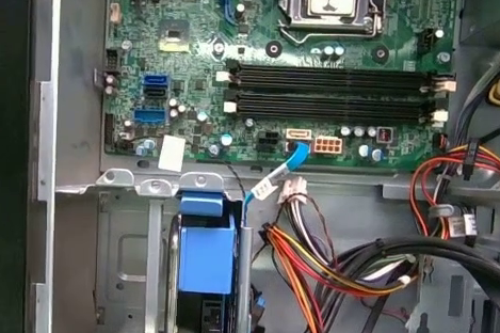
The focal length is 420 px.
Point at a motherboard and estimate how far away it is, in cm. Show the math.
Pixel: (252, 47)
Endpoints: (105, 45), (452, 55)
Size in the image = √((452 - 105)² + (55 - 45)²) = 347 px
True size ≈ 24.9 cm
Depth = focal length × true size / size in the image = 420 × 24.9 / 347 = 30.1 cm
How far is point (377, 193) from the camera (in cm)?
31.7
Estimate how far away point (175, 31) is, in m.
0.307
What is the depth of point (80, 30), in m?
0.261
